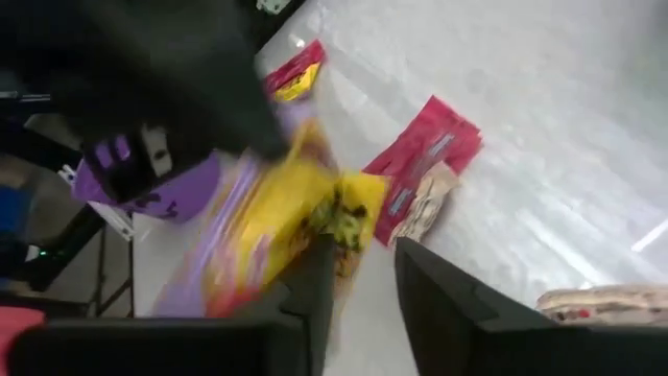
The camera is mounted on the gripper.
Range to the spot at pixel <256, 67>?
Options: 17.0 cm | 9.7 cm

9.7 cm

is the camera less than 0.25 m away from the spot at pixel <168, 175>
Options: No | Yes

Yes

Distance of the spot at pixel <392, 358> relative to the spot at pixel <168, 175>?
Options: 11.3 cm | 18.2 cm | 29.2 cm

18.2 cm

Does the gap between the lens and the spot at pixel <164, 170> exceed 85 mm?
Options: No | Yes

Yes

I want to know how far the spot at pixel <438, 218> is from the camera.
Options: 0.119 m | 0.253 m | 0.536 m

0.253 m

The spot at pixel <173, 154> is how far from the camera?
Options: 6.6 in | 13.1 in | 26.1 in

6.6 in

